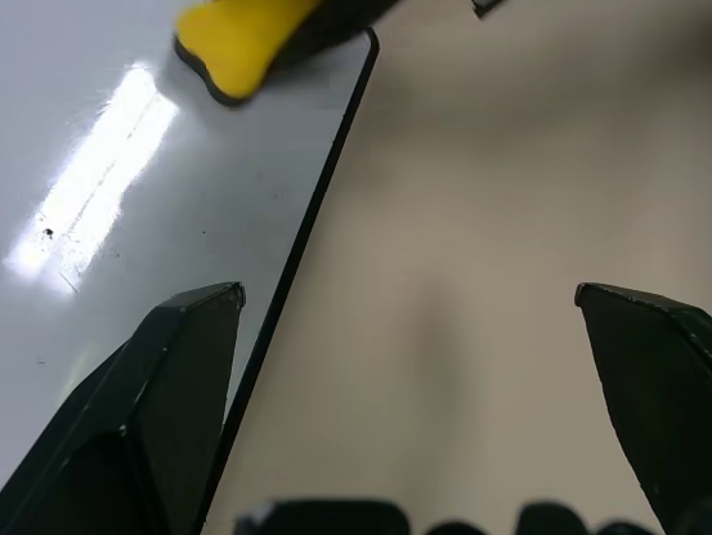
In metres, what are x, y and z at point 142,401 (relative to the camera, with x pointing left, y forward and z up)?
(0.026, 0.063, -0.016)

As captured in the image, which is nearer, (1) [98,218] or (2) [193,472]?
(2) [193,472]

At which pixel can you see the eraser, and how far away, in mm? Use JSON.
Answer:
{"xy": [249, 35], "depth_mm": 174}

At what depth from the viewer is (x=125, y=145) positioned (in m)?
0.157

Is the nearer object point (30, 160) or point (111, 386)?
point (111, 386)

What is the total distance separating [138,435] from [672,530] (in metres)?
0.076

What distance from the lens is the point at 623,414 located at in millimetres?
86

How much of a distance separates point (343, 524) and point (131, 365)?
0.034 metres

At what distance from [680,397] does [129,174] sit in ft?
0.489

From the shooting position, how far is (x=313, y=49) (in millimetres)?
178

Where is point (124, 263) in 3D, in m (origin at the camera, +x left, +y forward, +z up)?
(0.065, 0.144, 0.001)

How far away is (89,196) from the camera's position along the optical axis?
146mm

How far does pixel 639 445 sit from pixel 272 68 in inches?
6.47

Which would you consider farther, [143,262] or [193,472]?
[143,262]

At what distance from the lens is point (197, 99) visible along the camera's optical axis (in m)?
0.174

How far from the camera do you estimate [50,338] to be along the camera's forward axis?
13.0cm

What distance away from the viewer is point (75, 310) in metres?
0.134

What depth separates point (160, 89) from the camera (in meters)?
0.169
